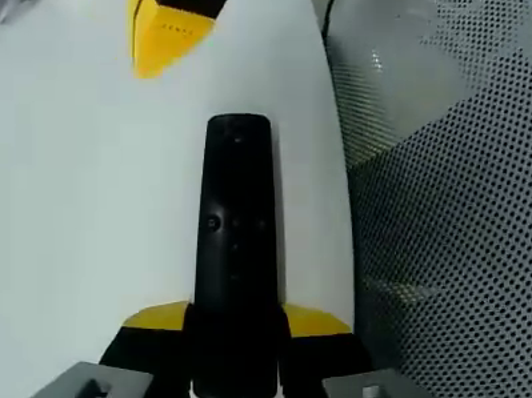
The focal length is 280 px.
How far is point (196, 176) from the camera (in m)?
0.16
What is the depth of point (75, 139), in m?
0.18
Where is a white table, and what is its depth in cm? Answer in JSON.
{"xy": [11, 209], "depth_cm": 15.3}
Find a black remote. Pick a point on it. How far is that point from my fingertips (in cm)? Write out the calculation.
Where the fingertips would meet: pixel (232, 270), depth ≈ 12.4 cm
Black remote: pixel (236, 222), depth ≈ 12.2 cm
Forward = object depth − fingertip depth = 12.2 − 12.4 = -0.2 cm
Right of the fingertips ≈ 0.2 cm
Down from the fingertips ≈ -2.4 cm
Distance = √(forward² + right² + down²) = √((-0.2)² + 0.2² + (-2.4)²) = 2.4 cm
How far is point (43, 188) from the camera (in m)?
0.16
